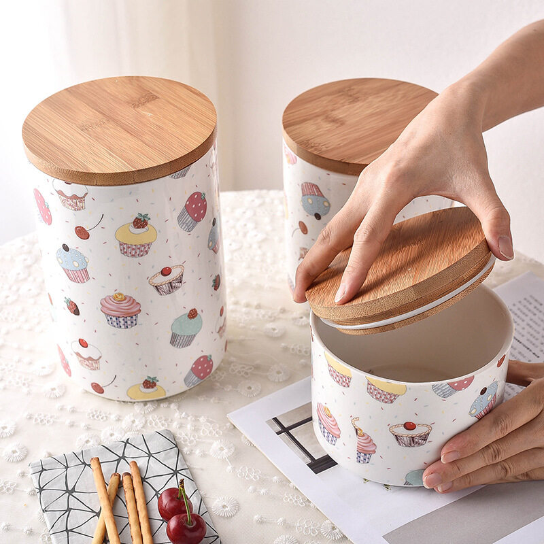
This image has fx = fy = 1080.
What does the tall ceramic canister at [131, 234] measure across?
96 mm
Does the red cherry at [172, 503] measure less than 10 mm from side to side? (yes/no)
No
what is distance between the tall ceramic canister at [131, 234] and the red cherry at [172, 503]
138 mm
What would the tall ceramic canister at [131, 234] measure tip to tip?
172 mm
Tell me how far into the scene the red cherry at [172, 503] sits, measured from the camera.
542 mm
